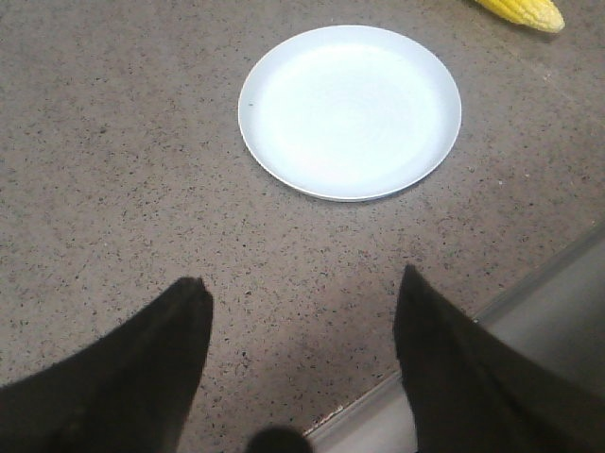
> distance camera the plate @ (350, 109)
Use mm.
about 400 millimeters
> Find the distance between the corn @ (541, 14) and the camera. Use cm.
about 41.5 centimeters
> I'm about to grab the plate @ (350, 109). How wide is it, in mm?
about 182 millimeters
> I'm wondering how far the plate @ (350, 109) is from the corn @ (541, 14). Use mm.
about 192 millimeters
